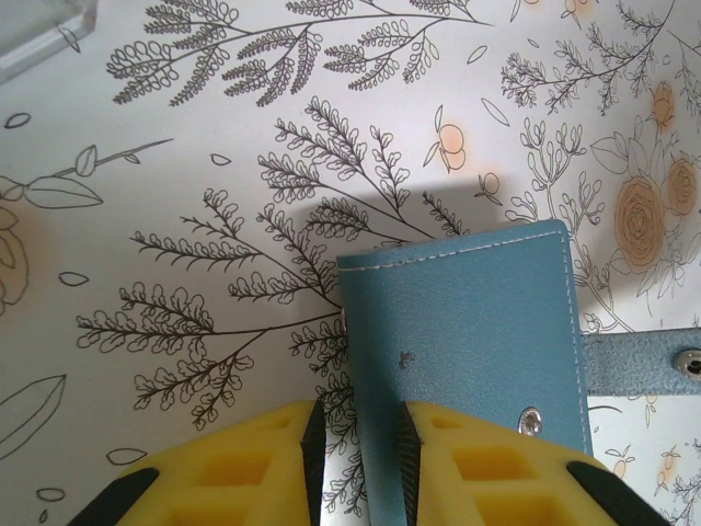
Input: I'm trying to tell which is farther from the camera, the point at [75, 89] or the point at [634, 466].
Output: The point at [634, 466]
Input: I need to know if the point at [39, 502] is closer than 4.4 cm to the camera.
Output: No
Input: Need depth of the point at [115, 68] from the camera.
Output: Approximately 8.4 cm
